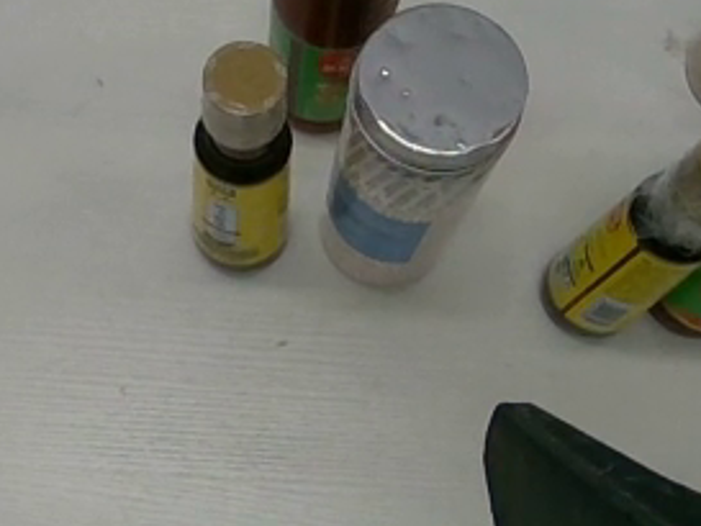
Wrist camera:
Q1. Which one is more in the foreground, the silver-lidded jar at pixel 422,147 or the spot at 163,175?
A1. the silver-lidded jar at pixel 422,147

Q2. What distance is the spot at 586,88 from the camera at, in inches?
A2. 20.0 inches

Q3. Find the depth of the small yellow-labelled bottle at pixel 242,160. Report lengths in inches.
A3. 14.1 inches

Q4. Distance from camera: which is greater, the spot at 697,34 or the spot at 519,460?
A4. the spot at 697,34

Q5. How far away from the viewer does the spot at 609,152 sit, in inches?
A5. 19.7 inches

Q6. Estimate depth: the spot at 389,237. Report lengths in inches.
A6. 15.8 inches

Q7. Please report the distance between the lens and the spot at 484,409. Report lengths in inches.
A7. 17.9 inches

